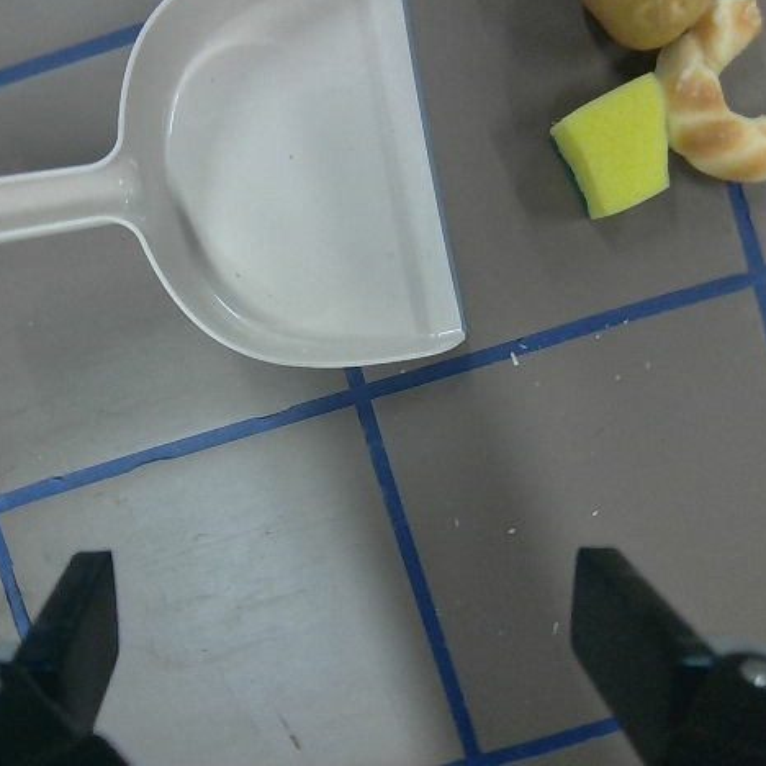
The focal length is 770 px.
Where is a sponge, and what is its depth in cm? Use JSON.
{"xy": [609, 139], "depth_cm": 41.5}
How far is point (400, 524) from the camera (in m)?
0.461
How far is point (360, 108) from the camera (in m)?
0.444
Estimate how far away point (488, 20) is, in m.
0.440
